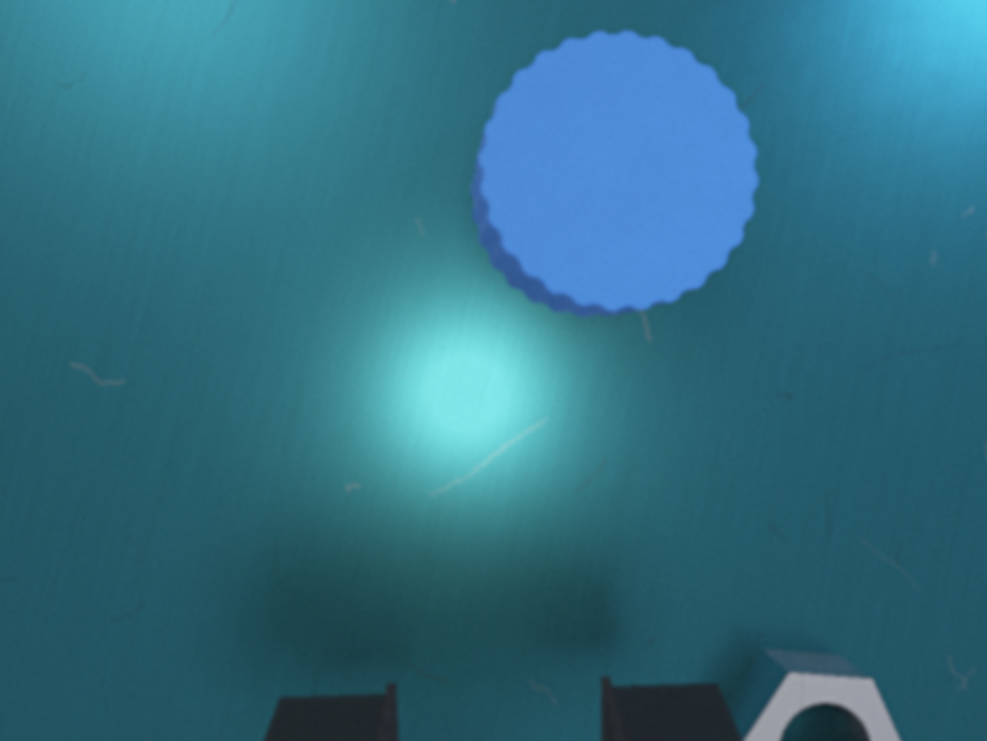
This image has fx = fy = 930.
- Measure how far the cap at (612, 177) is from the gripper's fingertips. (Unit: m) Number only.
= 0.055
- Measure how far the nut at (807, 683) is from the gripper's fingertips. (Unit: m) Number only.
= 0.035
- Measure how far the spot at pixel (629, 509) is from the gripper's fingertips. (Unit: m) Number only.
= 0.030
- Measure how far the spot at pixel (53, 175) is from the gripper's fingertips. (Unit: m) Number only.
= 0.077
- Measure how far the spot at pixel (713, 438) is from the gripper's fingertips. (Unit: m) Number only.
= 0.041
